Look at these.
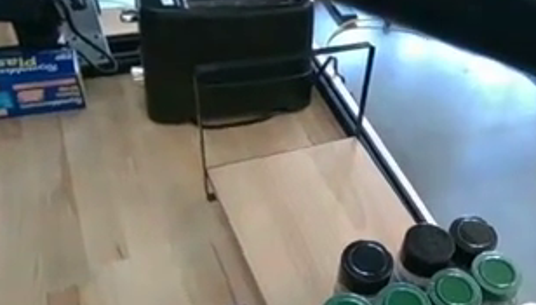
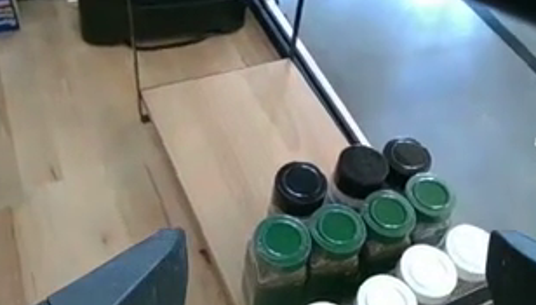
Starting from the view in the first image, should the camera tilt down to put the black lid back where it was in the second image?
yes
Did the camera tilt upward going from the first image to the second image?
no
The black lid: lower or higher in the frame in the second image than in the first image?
higher
